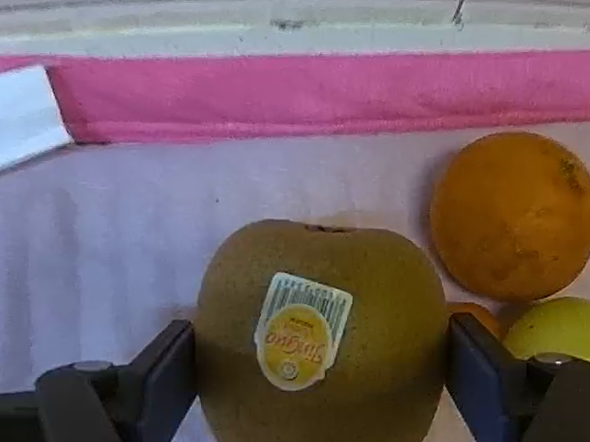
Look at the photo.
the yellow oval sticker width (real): 1.4 cm.
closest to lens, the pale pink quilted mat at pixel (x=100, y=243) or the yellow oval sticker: The yellow oval sticker.
